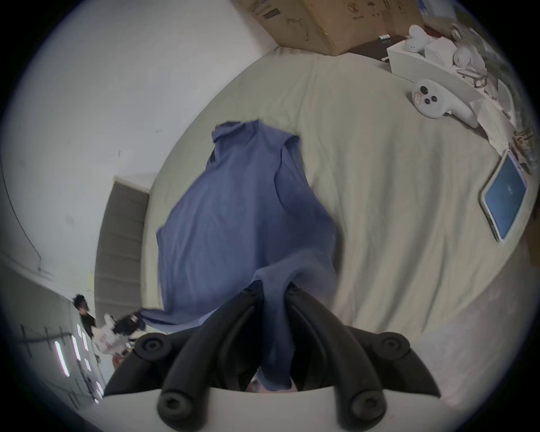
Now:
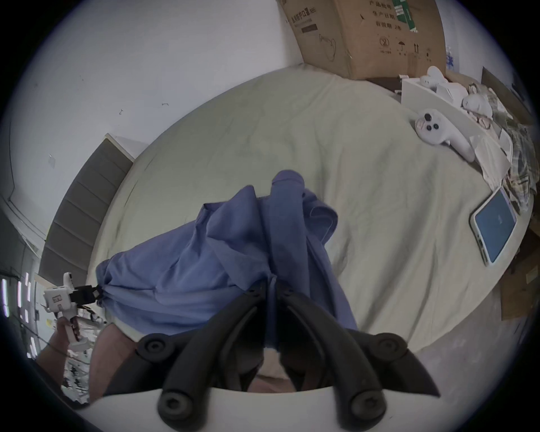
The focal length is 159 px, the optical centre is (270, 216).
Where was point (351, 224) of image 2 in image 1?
[368, 230]
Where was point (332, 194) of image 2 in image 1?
[348, 203]
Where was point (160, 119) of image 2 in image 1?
[160, 145]
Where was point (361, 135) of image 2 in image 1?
[363, 127]
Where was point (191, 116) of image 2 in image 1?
[189, 134]
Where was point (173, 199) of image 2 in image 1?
[205, 228]
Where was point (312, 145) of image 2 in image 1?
[318, 151]
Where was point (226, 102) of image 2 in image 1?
[218, 112]
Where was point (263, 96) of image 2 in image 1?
[252, 98]
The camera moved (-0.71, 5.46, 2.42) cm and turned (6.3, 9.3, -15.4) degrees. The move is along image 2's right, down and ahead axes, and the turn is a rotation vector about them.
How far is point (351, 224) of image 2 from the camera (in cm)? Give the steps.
In image 1: (368, 230)
Lens distortion: too large to triangulate
Depth by eye ≈ 15.8 cm
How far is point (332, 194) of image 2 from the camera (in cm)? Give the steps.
In image 1: (348, 203)
Lens distortion: too large to triangulate
Depth by eye ≈ 18.3 cm
